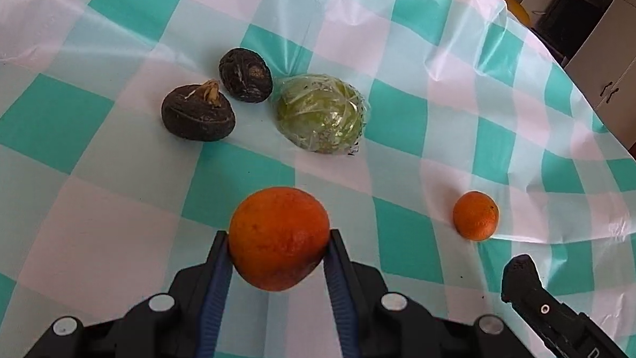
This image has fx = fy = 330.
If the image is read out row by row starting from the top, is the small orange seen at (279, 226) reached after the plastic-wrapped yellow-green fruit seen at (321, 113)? yes
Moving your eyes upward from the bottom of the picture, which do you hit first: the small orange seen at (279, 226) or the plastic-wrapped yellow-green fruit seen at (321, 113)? the small orange
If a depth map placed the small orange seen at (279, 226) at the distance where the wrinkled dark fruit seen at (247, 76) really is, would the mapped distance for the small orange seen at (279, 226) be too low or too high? too high
